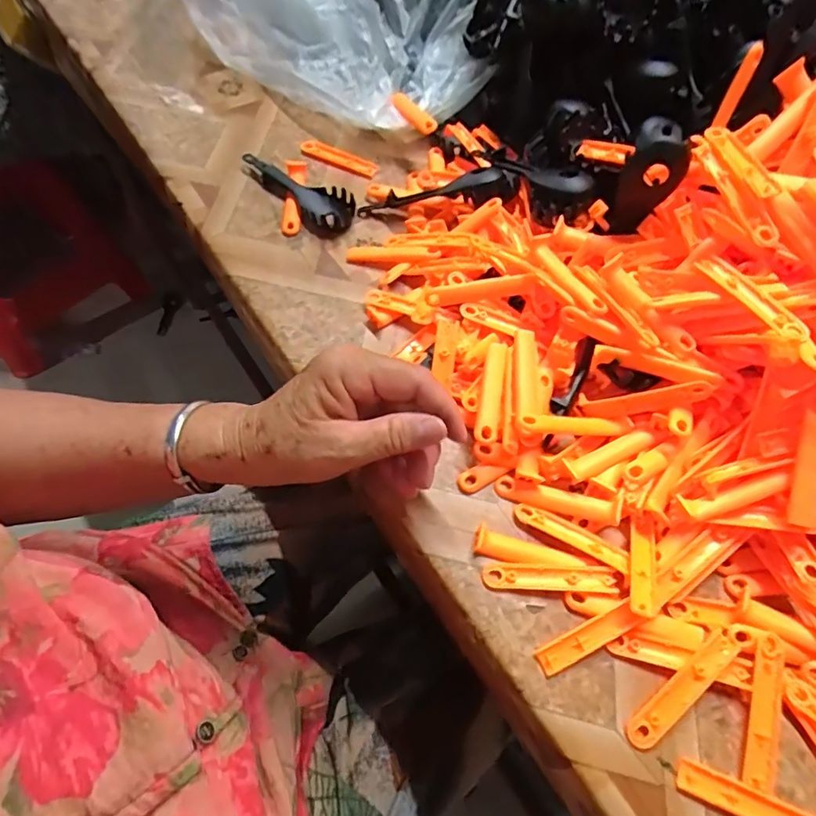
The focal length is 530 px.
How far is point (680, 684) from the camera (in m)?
0.275
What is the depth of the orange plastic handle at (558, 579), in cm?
31.0
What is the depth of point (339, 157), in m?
0.480
